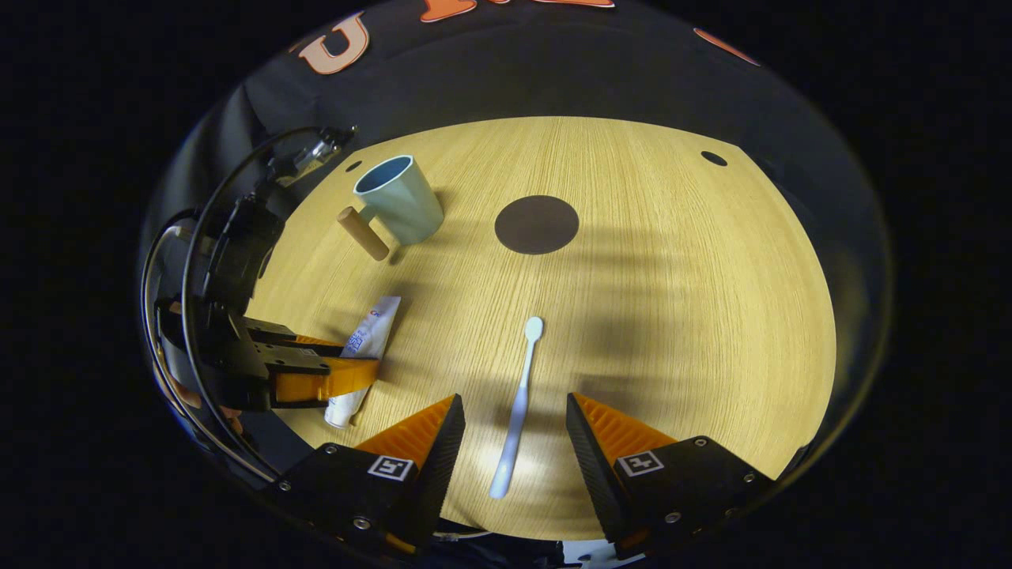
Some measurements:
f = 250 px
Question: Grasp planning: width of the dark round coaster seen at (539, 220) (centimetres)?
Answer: That'd be about 8.6 cm.

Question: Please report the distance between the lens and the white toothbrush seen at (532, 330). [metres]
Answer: Depth: 0.191 m.

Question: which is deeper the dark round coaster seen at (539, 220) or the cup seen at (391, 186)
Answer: That would be the dark round coaster.

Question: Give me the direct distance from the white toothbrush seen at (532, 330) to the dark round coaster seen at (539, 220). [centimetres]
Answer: approx 13.2 cm

